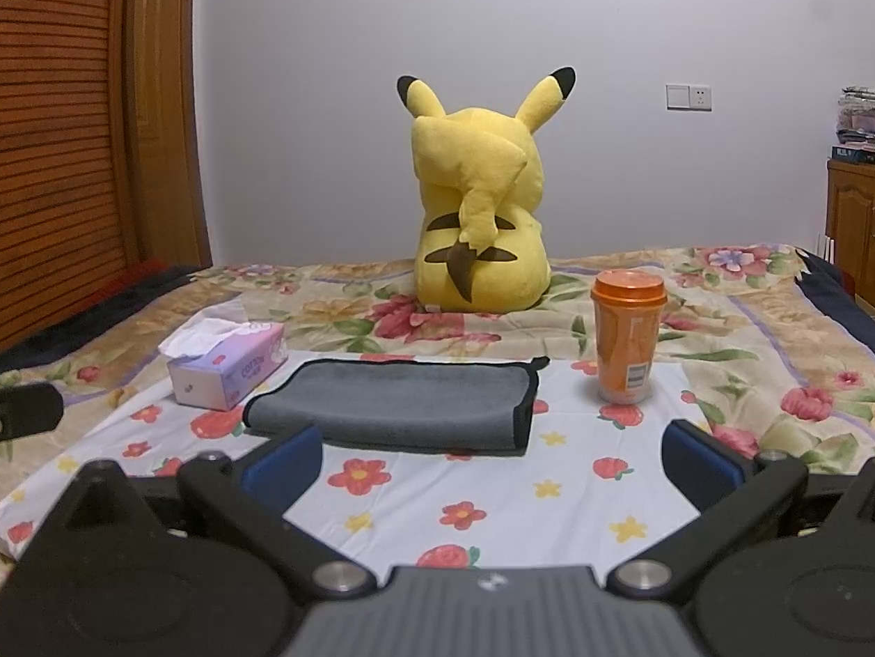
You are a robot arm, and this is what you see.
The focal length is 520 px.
If depth keying removed only the more distant of the yellow plush toy and the orange cup, would the orange cup disappear from the picture?
no
If a flash went off at the camera, which object would its light reach first, the yellow plush toy or the orange cup?
the orange cup
Listing them right to left as the camera sees them, which should I name first, the yellow plush toy or the orange cup?
the orange cup
Someone told to hand over the left one of the yellow plush toy and the orange cup, as seen in this photo, gives the yellow plush toy. Was that wrong?
no
